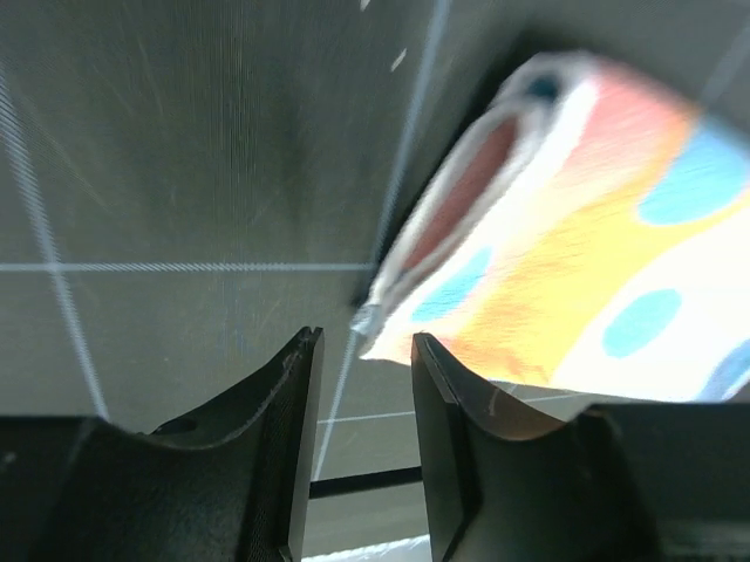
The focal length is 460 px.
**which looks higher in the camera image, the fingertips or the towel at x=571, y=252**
The towel at x=571, y=252 is higher in the camera image.

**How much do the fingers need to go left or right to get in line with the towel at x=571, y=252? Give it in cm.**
Best guess: 7.4 centimeters to the right.

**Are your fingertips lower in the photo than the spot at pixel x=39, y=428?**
No.

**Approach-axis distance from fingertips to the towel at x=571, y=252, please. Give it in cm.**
3.3 centimeters ahead.

